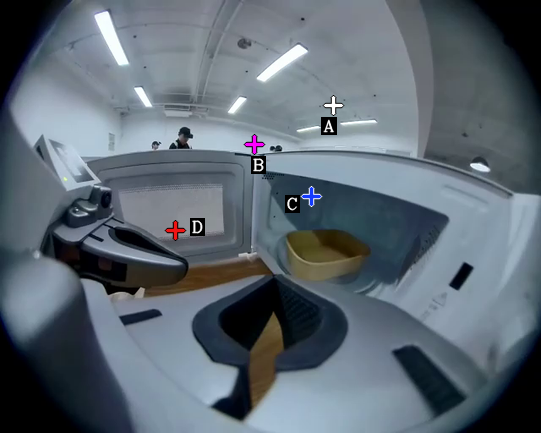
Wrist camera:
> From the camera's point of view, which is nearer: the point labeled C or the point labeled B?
When the point labeled C and the point labeled B are compared by distance to the camera, the closer is the point labeled C.
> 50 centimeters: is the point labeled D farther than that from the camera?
No
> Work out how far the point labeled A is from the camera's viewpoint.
The point labeled A lies at roughly 342.9 centimeters from the camera.
